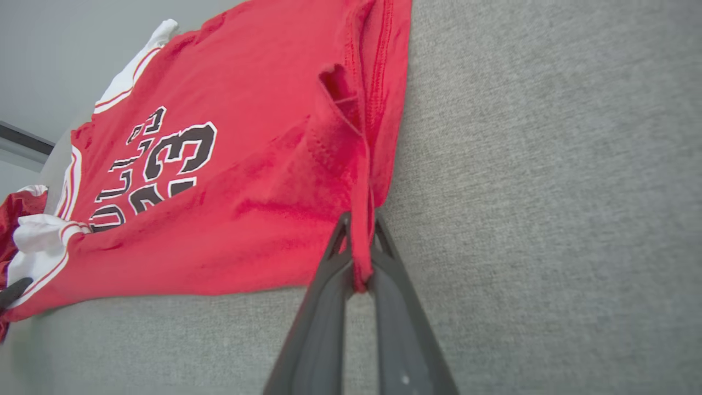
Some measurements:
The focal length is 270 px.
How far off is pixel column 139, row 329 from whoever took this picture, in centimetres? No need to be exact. 18
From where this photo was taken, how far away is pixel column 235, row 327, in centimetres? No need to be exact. 15
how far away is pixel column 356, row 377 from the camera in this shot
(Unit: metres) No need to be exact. 0.11
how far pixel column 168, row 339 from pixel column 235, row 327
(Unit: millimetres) 59
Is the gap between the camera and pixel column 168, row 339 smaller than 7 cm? No.
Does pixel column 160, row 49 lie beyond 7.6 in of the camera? Yes.
